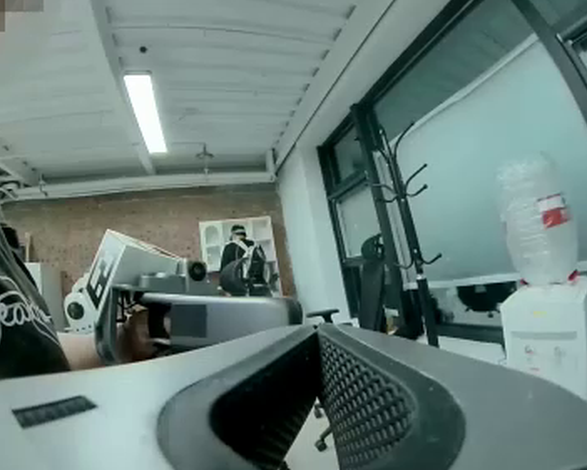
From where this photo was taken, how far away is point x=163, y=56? I'd say 160.6 cm.
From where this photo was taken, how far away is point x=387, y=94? I'd say 207.1 cm.
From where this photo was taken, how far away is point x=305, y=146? I'd say 318.1 cm.
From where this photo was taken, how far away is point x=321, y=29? I'd say 167.8 cm.
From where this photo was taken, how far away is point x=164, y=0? I'd say 115.2 cm.
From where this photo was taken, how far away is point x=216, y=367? I'd say 7.6 cm.
